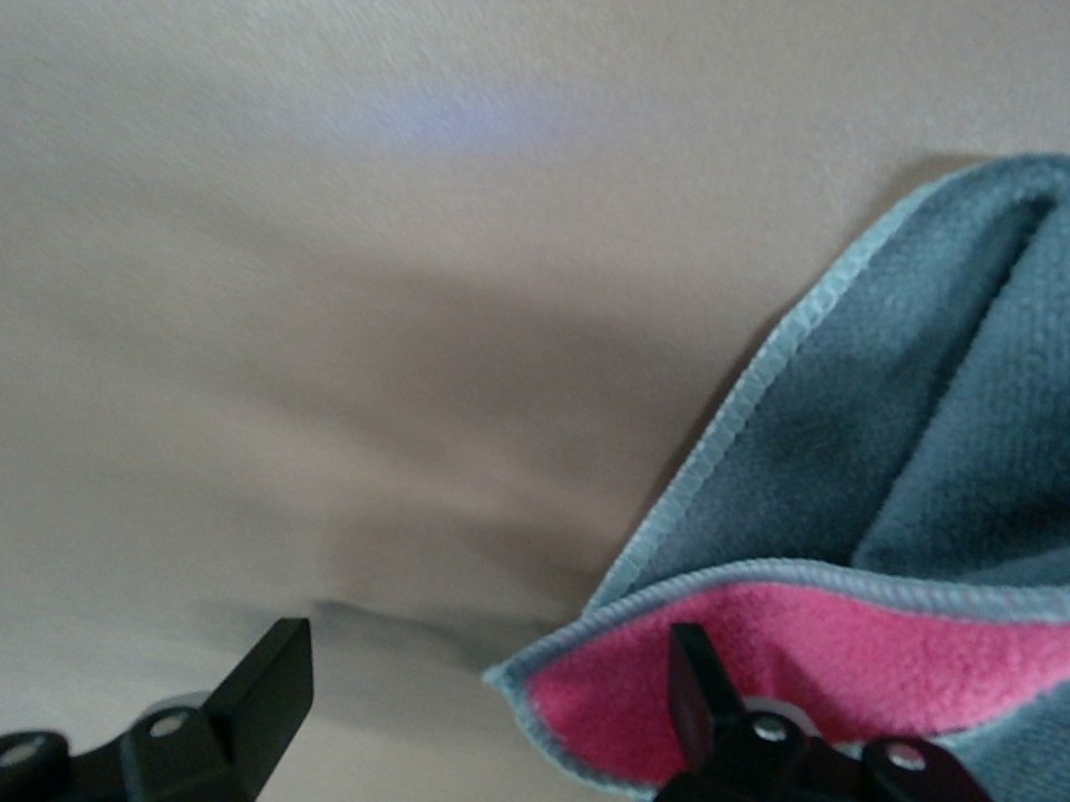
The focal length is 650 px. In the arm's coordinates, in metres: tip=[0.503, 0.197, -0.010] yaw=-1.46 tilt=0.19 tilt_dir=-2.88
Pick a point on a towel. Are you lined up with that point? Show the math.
Towel: at (860, 530)
Where the gripper would land: (496, 638)
Error right in the image ≈ 0.081 m
Error up in the image ≈ 0.037 m
Image right, in the arm's axes = (cos(yaw), sin(yaw)) = (cos(-1.46), sin(-1.46)) = (0.111, -0.994)
Image up, in the arm's axes = (-sin(yaw), cos(yaw)) = (0.994, 0.111)
Move = error right · image right + error up · image up = 0.081 · (0.111, -0.994) + 0.037 · (0.994, 0.111) = (0.046, -0.076) m
New position = tip + move = (0.503, 0.197) + (0.046, -0.076) = (0.549, 0.121) m
Distance to move = √(0.046² + (-0.076)²) = 0.089 m
Lined up (within 0.02 m)? 0.089 ≥ 0.02, so no
